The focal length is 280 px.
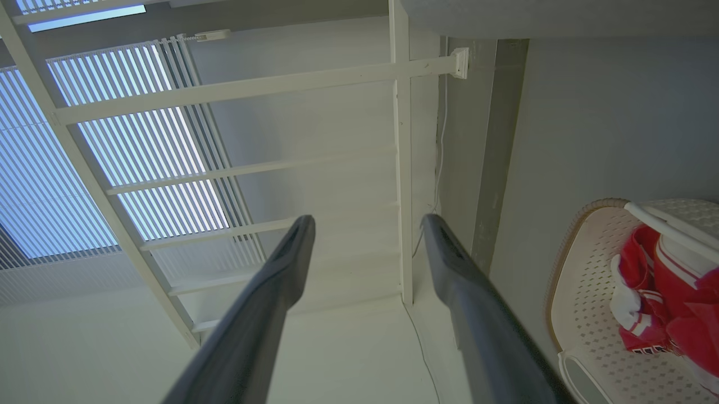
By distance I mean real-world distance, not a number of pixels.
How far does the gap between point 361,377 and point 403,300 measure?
32.4cm

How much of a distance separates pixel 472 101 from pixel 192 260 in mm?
1083

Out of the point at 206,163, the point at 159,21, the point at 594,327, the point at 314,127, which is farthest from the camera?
the point at 314,127

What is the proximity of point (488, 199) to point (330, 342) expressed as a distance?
2.550 feet

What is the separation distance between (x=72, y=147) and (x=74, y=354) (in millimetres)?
917

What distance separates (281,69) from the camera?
0.87m

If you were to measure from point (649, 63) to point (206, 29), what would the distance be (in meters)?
0.90

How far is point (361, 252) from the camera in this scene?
121.2 centimetres

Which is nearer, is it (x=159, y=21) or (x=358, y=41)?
(x=159, y=21)

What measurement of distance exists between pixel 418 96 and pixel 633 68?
2.033ft

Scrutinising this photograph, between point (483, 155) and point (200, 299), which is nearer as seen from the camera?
point (483, 155)

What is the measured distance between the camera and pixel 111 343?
3.409 feet

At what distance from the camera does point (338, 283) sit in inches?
43.55

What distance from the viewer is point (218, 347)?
6.0 cm

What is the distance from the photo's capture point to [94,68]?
677mm

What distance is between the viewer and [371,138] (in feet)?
3.33

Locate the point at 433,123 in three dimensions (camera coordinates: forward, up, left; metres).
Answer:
(0.992, 0.279, -0.272)

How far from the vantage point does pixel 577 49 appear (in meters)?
0.46

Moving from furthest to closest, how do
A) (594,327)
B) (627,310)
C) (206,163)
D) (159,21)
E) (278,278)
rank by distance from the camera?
(206,163), (159,21), (594,327), (627,310), (278,278)

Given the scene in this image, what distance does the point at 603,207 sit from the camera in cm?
32.2

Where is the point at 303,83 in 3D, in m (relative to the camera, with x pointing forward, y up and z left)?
(0.674, 0.290, 0.137)

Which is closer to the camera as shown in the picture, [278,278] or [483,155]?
[278,278]

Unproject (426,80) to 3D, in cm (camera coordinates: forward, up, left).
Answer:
(91.2, 40.2, -22.4)
